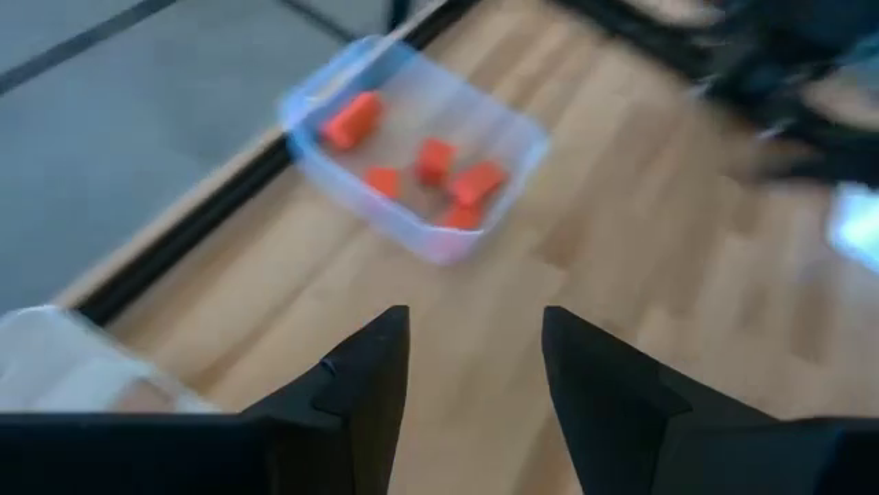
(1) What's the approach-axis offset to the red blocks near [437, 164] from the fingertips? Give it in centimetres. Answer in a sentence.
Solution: The forward offset of the red blocks near [437, 164] from the gripper's fingertips along the gripper's axis is 32.2 centimetres.
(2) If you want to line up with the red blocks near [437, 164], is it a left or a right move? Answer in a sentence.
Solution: Horizontally, the red blocks near [437, 164] is offset from the gripper to the left.
